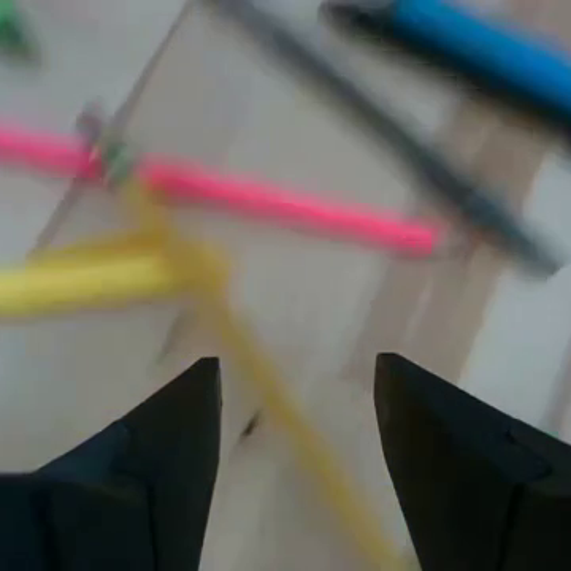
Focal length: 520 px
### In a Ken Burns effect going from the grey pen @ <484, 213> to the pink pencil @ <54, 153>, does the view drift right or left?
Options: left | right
left

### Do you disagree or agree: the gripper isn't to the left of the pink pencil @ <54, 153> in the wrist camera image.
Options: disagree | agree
agree

